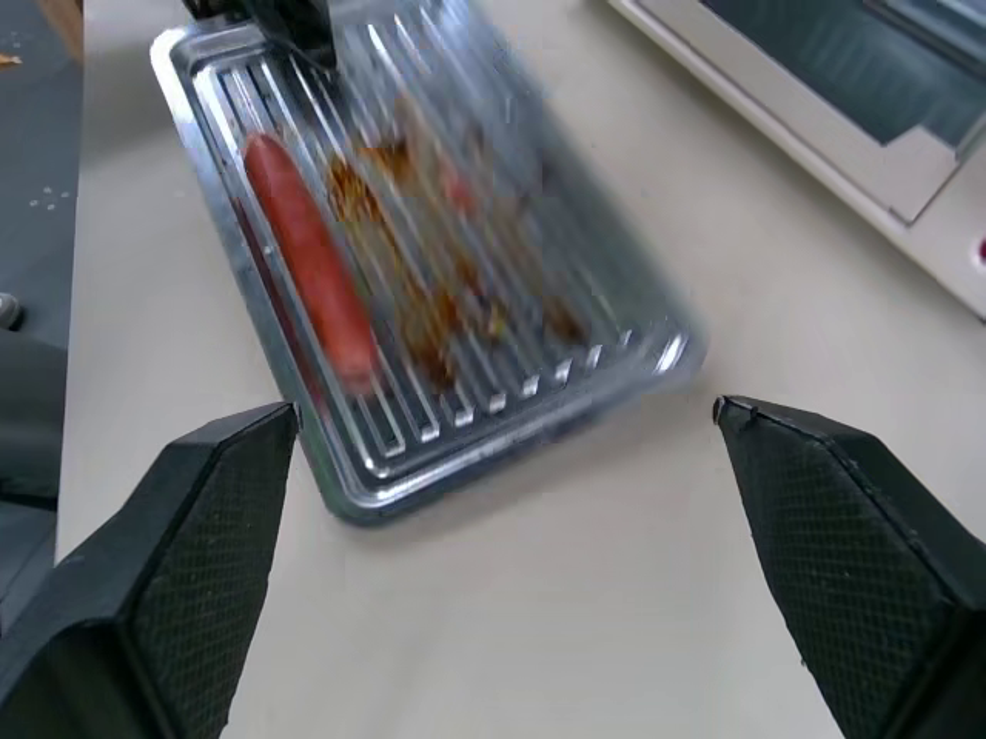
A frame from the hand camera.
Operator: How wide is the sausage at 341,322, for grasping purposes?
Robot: 1.9 cm
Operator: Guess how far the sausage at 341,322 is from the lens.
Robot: 20.6 cm
